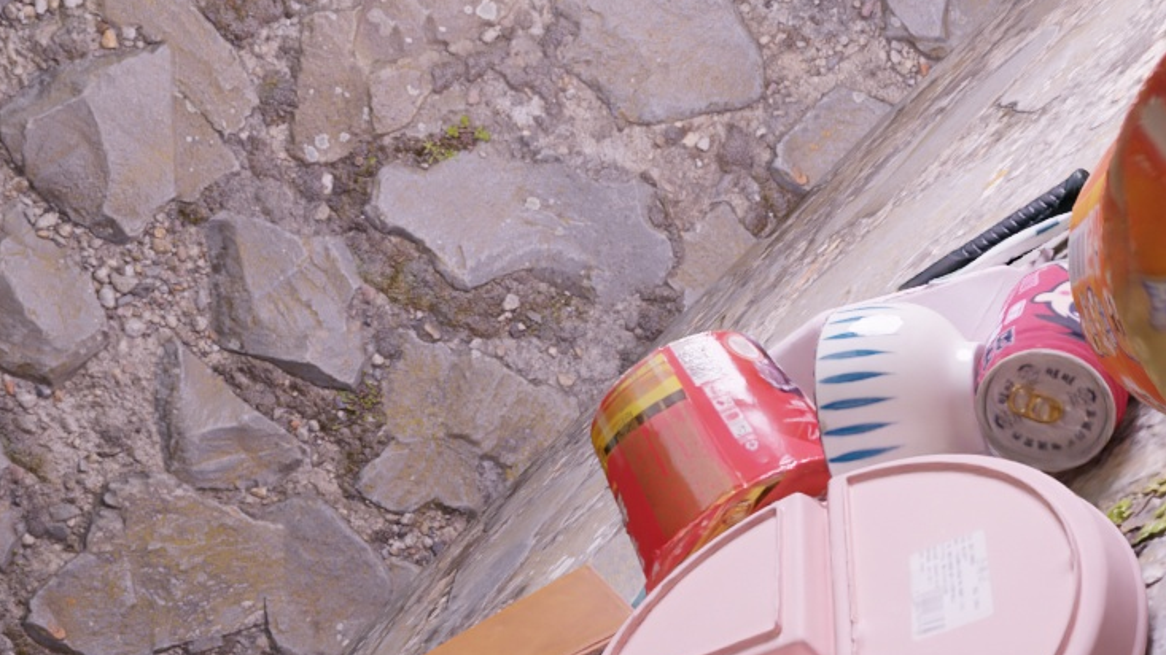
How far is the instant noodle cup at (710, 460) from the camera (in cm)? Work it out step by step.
Opposite edges: (619, 512), (813, 403)
True span ≈ 11.8 cm
Span in pixels = √((813 − 619)² + (512 − 403)²) = 223 px
Focal length ≈ 1460 px
Depth = focal length × true span / span in pixels = 1460 × 11.8 / 223 = 77.3 cm
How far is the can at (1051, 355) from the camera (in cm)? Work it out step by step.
Opposite edges: (1009, 292), (1091, 461)
True span ≈ 8.5 cm
Span in pixels = √((1091 − 1009)² + (461 − 292)²) = 188 px
Depth = focal length × true span / span in pixels = 1460 × 8.5 / 188 = 66.0 cm
